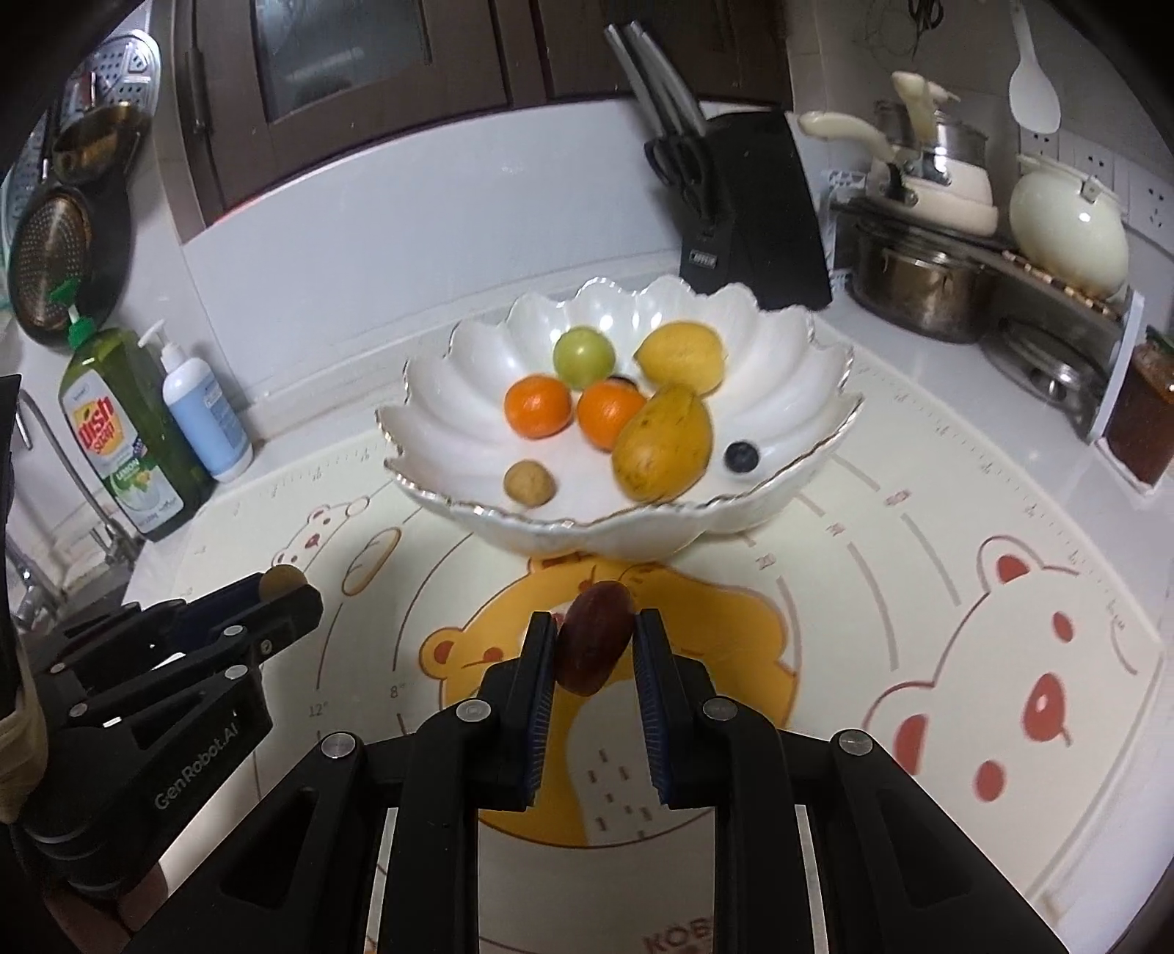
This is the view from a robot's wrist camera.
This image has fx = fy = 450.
If the white scalloped bowl located at (x=780, y=395) were slid to the dark red date, which way would it move in the image, down or up?
a. down
b. up
-> a. down
Should the white scalloped bowl located at (x=780, y=395) be slid right or left to be centred horizontally, assuming the camera doesn't move?
a. left
b. right
-> a. left
Does the dark red date have a width above 0.007 metres?
a. Yes
b. No
-> a. Yes
So if the dark berry located at (x=739, y=455) were to go to where the white scalloped bowl located at (x=780, y=395) is, what's that move in the camera's left/right, up/down and forward/back?
a. left: 0.042 metres, down: 0.045 metres and forward: 0.030 metres
b. right: 0.042 metres, down: 0.045 metres and forward: 0.030 metres
c. right: 0.042 metres, up: 0.045 metres and forward: 0.030 metres
d. left: 0.042 metres, up: 0.045 metres and forward: 0.030 metres
-> c. right: 0.042 metres, up: 0.045 metres and forward: 0.030 metres
